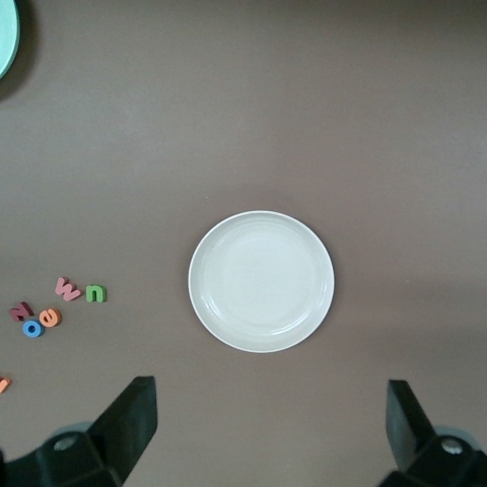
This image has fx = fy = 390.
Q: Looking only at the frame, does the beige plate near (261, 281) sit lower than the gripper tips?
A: No.
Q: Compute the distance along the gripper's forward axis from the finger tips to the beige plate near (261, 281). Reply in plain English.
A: The gripper's remaining advance to be level with the beige plate near (261, 281) is 15.4 in.
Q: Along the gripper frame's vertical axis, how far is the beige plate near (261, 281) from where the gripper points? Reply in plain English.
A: The TCP, moving up or down in the gripper frame to center on the beige plate near (261, 281), needs to go 1.5 in down.
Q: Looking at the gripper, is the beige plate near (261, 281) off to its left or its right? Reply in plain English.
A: The side of the gripper that the beige plate near (261, 281) is on is the left.
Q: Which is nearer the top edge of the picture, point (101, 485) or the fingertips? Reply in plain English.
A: The fingertips are nearer the top of the picture than point (101, 485).
